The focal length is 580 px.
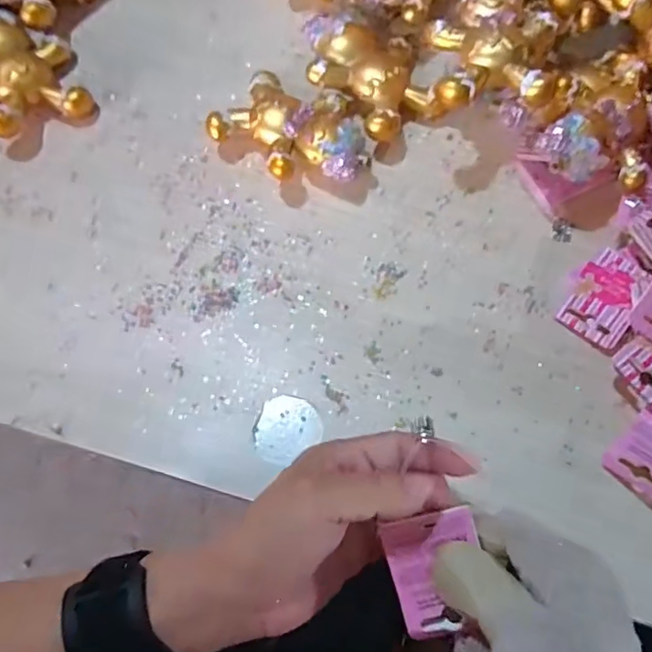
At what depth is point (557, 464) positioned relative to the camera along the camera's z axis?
0.342 meters

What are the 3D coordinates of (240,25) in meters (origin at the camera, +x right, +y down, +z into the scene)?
(-0.065, -0.242, 0.515)

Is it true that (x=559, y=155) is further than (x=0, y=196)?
No

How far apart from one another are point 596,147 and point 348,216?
170mm

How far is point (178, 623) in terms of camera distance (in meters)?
0.253

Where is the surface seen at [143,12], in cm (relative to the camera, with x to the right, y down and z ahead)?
(-14.6, -25.4, 53.0)

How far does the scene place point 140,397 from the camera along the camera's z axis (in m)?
0.390

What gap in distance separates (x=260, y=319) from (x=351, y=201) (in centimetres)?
11.0

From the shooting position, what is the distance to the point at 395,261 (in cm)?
41.1

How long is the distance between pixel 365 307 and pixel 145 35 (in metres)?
0.304

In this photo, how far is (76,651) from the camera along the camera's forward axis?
25.3 cm

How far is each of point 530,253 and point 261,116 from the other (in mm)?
214

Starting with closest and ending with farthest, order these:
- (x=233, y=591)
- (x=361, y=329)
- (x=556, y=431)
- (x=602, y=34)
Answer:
(x=233, y=591), (x=556, y=431), (x=361, y=329), (x=602, y=34)

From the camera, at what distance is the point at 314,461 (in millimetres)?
286

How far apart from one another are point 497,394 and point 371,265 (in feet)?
0.408

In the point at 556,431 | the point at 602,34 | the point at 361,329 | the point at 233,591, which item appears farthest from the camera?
the point at 602,34

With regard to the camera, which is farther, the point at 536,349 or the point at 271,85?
the point at 271,85

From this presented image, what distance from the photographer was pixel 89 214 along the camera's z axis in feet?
1.480

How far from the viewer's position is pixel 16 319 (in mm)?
422

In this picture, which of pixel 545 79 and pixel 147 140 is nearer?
pixel 545 79

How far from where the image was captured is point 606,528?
32.4cm

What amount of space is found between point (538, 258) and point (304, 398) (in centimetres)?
18.8

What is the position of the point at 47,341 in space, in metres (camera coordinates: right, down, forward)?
(-0.183, 0.013, 0.414)
